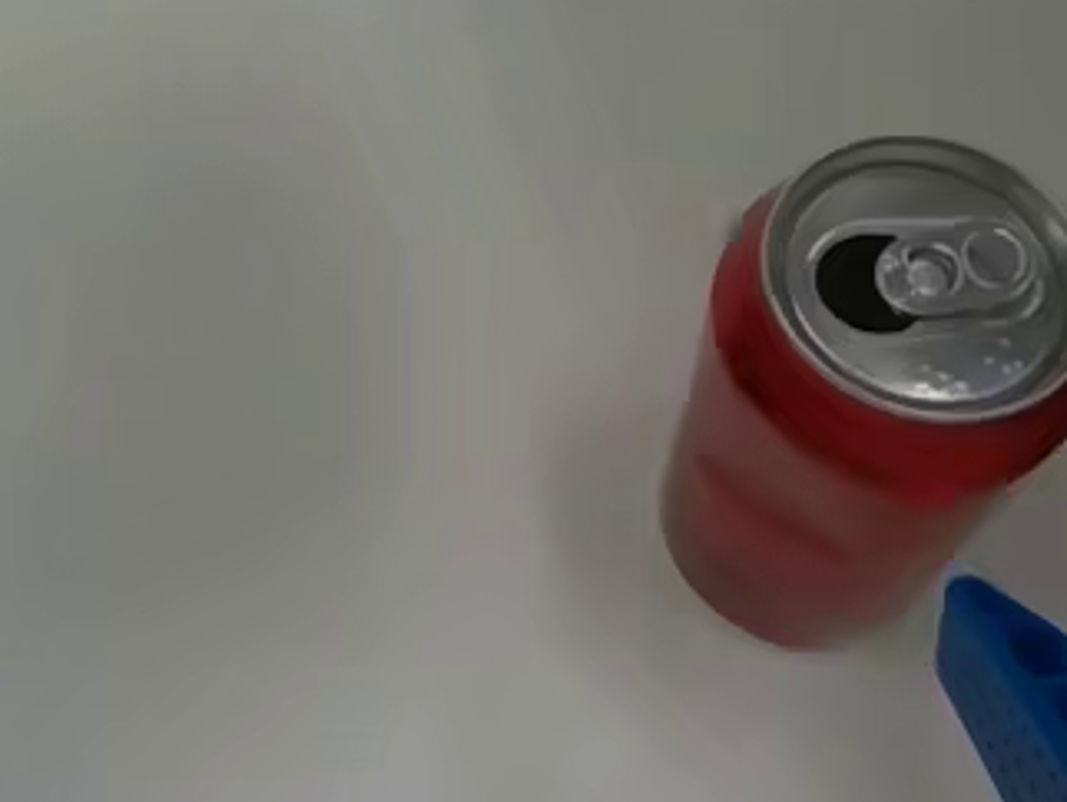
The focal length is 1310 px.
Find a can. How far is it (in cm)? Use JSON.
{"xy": [866, 362], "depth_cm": 20.9}
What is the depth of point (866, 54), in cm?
39.6
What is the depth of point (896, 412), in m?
0.205
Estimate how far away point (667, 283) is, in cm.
35.7
